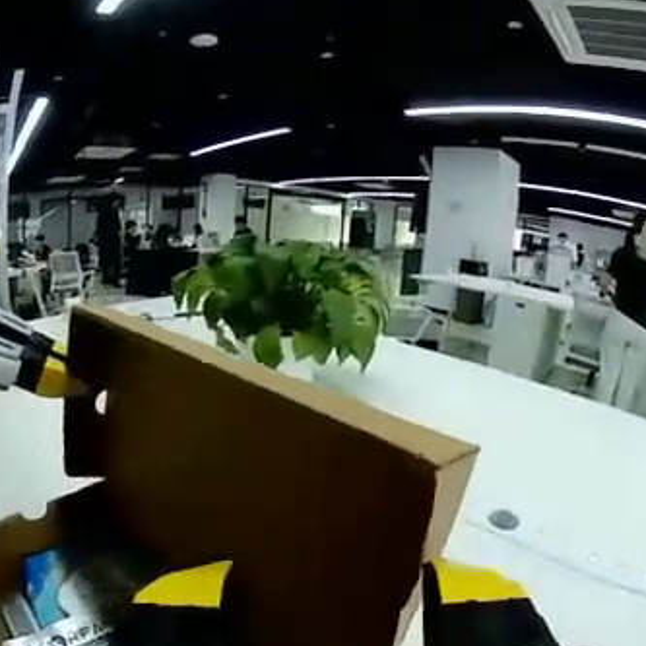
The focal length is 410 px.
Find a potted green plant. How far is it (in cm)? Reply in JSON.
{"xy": [311, 295], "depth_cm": 62.5}
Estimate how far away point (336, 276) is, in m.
0.651
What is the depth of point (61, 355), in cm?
28.0
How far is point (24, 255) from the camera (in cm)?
433.5
